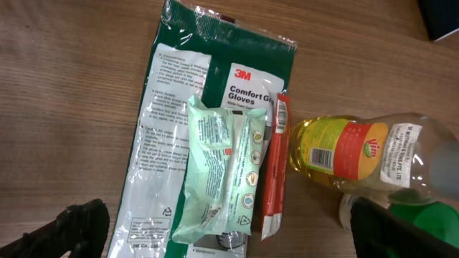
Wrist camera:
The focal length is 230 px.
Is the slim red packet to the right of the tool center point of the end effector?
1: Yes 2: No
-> 1
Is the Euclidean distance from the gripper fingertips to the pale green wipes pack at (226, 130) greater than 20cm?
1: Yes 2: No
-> 2
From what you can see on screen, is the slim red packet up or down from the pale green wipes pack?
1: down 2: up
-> 1
